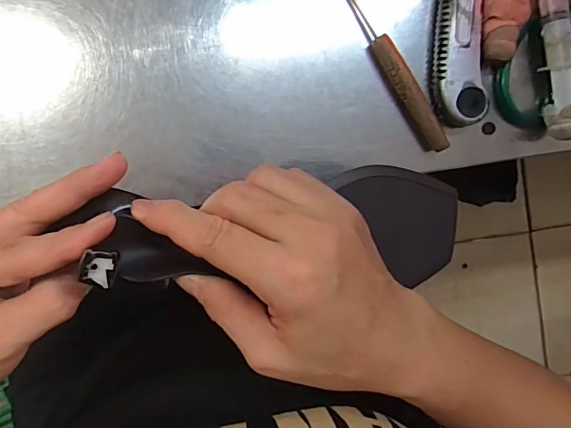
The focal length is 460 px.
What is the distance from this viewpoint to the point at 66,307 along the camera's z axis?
0.683 ft

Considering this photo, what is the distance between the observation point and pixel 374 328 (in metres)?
0.214

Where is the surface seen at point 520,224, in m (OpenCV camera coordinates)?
(0.642, 0.026, 1.338)

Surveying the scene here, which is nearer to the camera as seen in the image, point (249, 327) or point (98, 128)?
point (249, 327)

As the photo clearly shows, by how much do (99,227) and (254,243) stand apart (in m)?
0.068

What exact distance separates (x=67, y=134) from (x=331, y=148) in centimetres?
20.6

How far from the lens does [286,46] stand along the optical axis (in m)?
0.355

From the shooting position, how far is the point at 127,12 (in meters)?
0.335

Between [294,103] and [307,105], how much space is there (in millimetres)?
11

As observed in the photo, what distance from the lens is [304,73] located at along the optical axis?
0.358m

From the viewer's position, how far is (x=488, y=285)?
4.179 ft

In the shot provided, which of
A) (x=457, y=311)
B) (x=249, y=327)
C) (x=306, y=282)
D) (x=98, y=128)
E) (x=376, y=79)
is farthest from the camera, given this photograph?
(x=457, y=311)

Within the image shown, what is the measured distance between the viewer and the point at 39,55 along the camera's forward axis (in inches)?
12.78

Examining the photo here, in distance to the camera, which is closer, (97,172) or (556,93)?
(97,172)

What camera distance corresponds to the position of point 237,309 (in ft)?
0.724

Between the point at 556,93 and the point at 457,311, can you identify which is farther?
the point at 457,311

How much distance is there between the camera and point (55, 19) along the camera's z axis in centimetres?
32.5

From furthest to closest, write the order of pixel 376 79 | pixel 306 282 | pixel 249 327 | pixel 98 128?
pixel 376 79
pixel 98 128
pixel 249 327
pixel 306 282

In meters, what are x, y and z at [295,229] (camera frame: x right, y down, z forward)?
(0.004, 0.007, 0.204)

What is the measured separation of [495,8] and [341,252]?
0.889ft

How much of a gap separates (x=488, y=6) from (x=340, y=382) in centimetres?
30.7

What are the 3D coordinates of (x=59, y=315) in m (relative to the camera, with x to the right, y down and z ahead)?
(-0.105, 0.047, 0.207)

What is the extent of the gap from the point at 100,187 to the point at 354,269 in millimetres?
123
